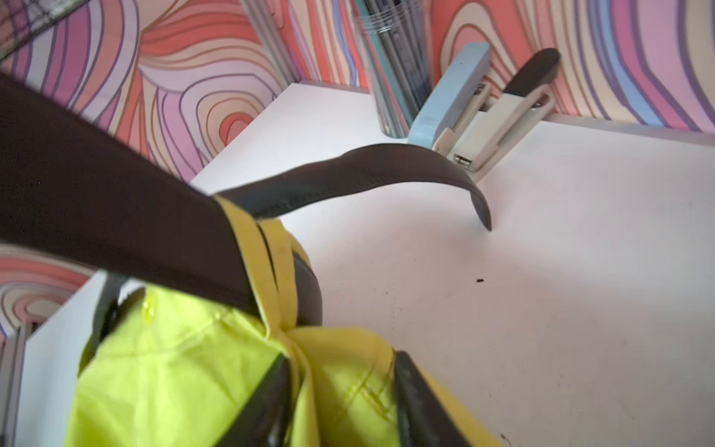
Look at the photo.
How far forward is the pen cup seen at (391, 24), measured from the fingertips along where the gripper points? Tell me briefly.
It's 264 millimetres.
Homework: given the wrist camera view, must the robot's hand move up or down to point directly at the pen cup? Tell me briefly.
Go up to aim at the pen cup.
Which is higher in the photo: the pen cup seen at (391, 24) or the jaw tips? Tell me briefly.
In the photo, the pen cup seen at (391, 24) appears higher than the jaw tips.
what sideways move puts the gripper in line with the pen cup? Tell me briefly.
Close to 46 millimetres right.
